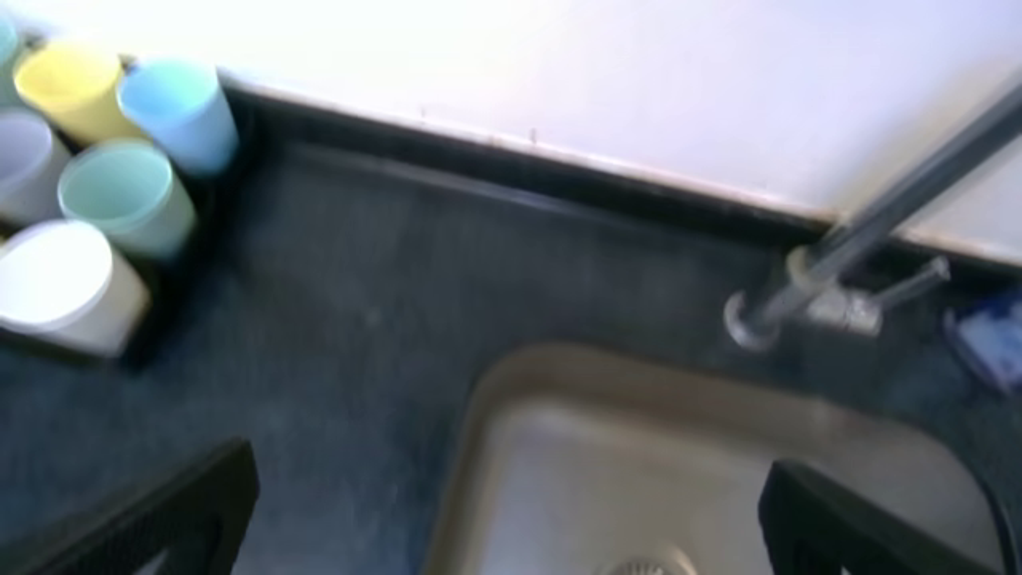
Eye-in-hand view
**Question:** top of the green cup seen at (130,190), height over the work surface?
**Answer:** 8.5 cm.

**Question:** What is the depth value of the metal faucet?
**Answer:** 36.8 cm.

